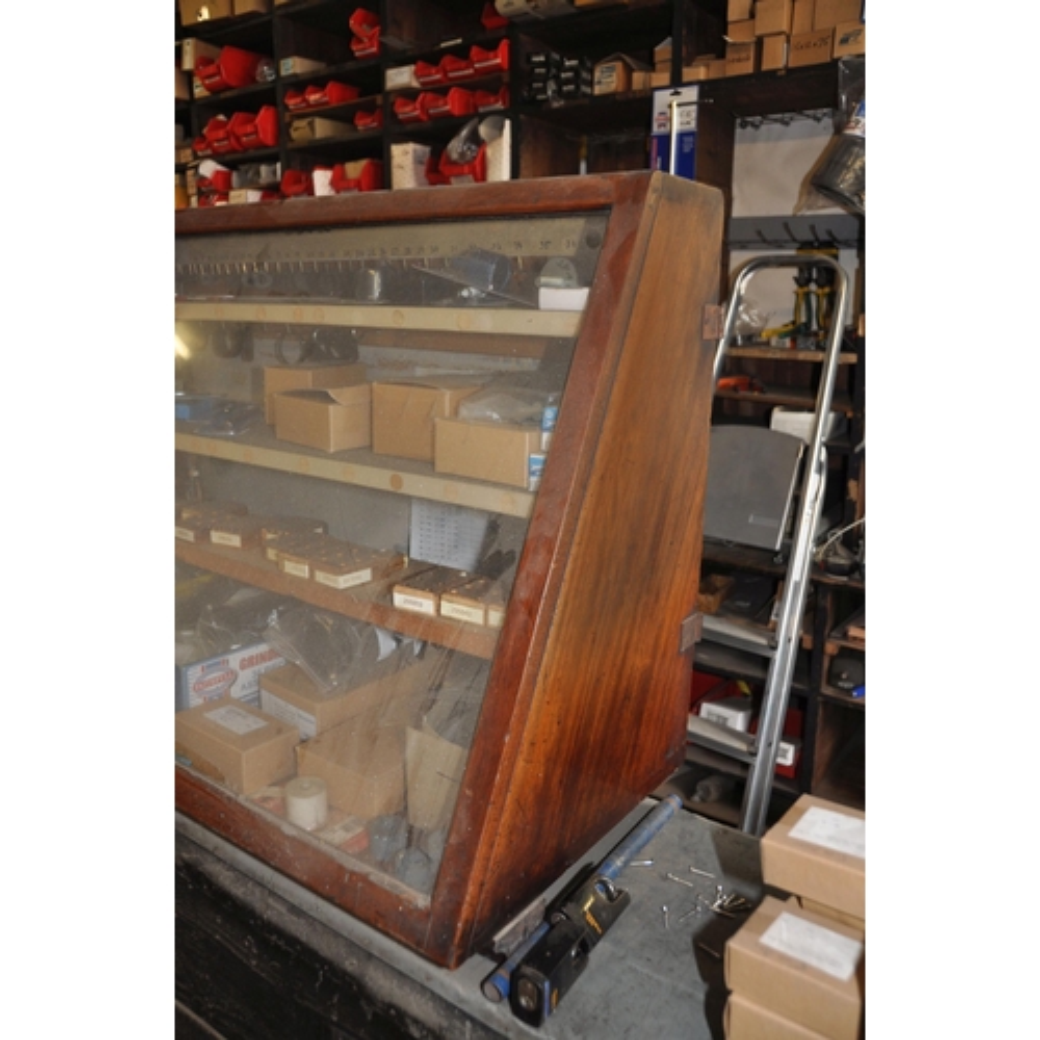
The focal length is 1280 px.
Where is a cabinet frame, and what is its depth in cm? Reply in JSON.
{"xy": [568, 573], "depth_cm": 125.7}
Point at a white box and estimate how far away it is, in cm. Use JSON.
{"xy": [225, 677], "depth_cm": 175.9}
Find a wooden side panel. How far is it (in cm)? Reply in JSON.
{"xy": [618, 579], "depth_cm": 135.0}
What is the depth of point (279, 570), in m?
1.624
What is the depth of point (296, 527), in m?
1.697
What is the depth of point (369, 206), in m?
1.436
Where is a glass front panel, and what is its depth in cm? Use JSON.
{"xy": [362, 508], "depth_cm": 165.7}
